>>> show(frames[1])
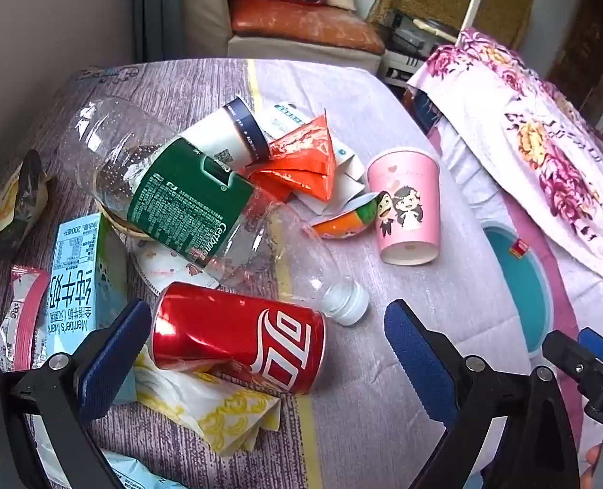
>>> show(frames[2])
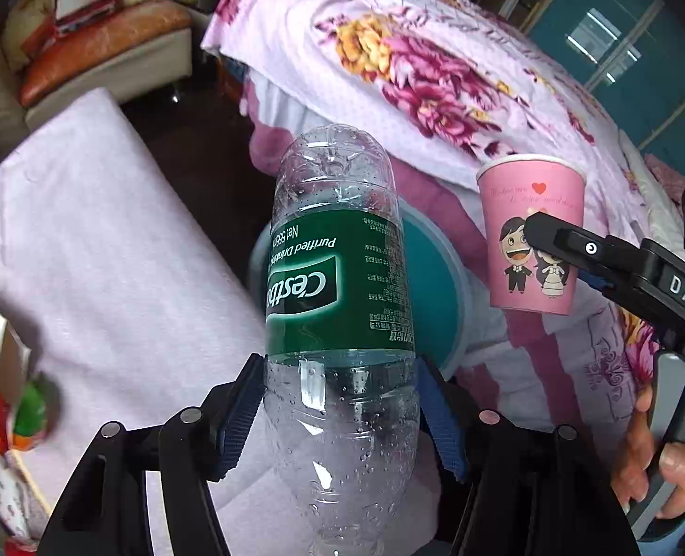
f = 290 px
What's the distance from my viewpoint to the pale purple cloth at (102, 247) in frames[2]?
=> About 16.4 cm
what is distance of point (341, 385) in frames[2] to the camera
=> About 9.4 cm
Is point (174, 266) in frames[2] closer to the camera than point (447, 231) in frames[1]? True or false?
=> True
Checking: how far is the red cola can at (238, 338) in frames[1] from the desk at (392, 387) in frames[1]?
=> About 13.0 cm
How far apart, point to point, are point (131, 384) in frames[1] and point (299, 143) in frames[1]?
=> About 22.1 cm
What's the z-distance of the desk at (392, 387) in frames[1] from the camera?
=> About 19.2 cm
